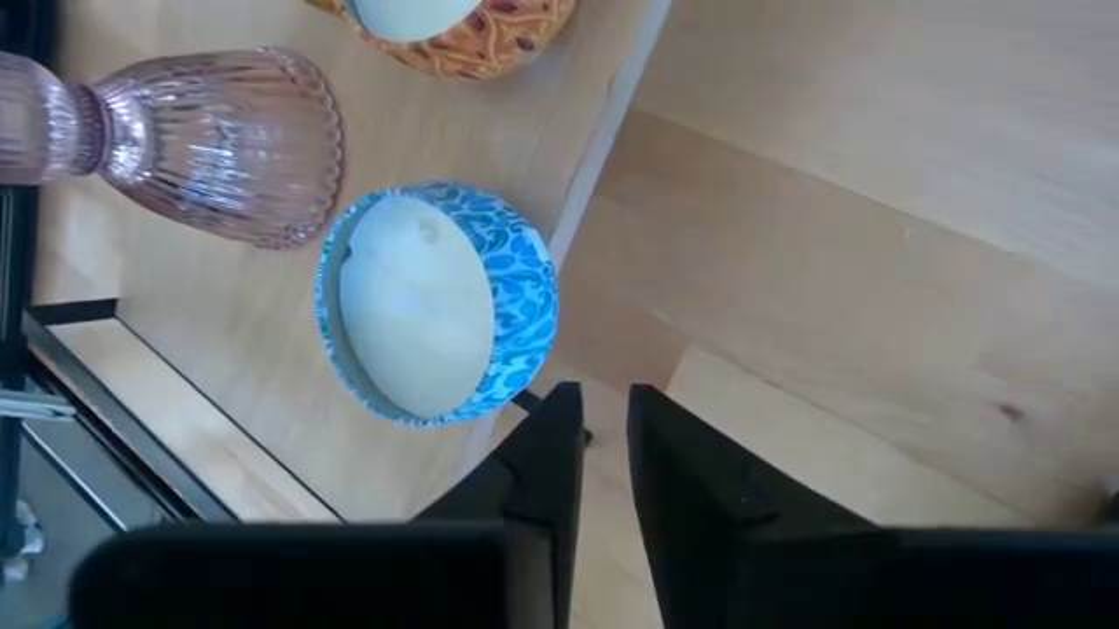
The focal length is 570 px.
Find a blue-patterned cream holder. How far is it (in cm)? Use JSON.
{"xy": [502, 236], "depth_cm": 12.7}
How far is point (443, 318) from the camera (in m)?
0.132
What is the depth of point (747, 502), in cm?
6.3
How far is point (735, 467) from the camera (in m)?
0.071
